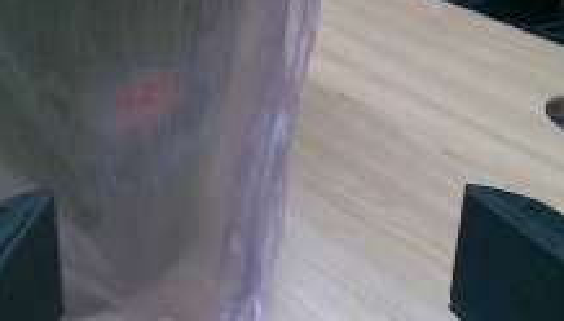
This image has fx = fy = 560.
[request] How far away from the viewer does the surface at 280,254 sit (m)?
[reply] 0.268m.
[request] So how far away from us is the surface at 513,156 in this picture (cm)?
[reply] 34.6cm.
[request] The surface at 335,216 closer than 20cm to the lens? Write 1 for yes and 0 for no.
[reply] 0
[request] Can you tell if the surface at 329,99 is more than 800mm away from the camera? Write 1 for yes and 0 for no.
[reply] 0
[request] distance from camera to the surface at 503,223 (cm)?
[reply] 8.9cm.
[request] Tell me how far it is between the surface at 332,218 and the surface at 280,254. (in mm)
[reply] 38mm.
